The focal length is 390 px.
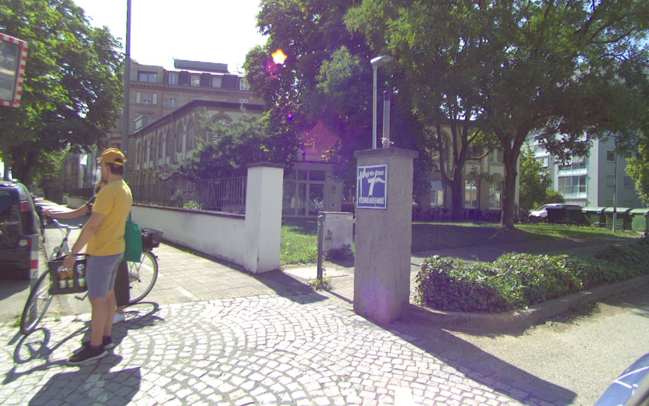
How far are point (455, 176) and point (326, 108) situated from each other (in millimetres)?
12968

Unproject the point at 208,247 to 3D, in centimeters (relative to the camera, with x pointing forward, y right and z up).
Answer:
(887, -268, -98)

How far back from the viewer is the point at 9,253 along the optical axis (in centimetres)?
587

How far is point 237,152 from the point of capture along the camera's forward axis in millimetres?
20676

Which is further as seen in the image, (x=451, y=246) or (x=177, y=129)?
(x=177, y=129)

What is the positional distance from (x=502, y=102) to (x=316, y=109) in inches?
303

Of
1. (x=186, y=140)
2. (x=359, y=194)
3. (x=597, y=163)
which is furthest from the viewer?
(x=597, y=163)

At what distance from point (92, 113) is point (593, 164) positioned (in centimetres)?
5648

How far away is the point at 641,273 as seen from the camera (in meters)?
7.46

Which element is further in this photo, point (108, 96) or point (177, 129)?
point (177, 129)

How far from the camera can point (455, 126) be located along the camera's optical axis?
25056mm

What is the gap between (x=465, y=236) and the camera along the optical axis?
526 inches

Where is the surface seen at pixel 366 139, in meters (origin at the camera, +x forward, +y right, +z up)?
(15.29, 1.68, 2.44)

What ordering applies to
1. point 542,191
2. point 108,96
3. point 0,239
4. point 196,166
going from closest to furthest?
point 0,239 → point 196,166 → point 108,96 → point 542,191

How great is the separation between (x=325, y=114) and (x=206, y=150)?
24.8ft

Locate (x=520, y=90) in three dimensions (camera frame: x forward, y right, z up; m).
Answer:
(9.01, 4.57, 2.51)

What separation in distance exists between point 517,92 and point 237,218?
23.0ft

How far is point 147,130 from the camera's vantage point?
37.7 meters

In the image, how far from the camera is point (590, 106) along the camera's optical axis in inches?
354

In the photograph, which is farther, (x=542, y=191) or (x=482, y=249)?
(x=542, y=191)

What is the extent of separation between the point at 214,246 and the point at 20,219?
3564 mm

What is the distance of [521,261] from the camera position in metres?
8.91

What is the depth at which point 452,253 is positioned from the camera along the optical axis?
979 cm
